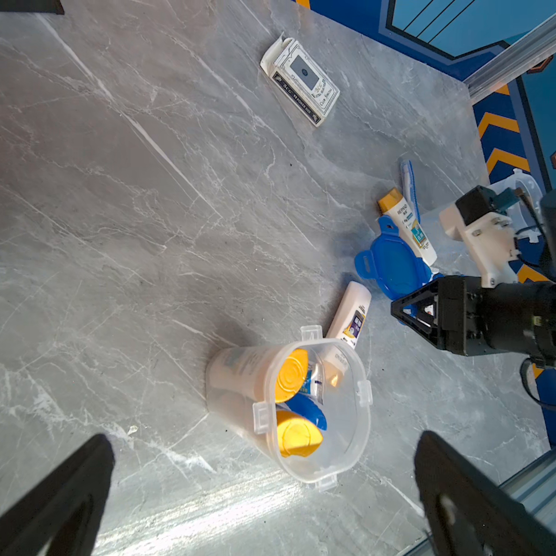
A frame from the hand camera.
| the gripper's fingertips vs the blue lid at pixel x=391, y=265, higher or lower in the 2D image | lower |
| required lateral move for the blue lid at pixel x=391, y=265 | right |
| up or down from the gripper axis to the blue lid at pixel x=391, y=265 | down |
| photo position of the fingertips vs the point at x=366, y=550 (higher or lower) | higher |
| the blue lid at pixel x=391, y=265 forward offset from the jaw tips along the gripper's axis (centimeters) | 29.9 |
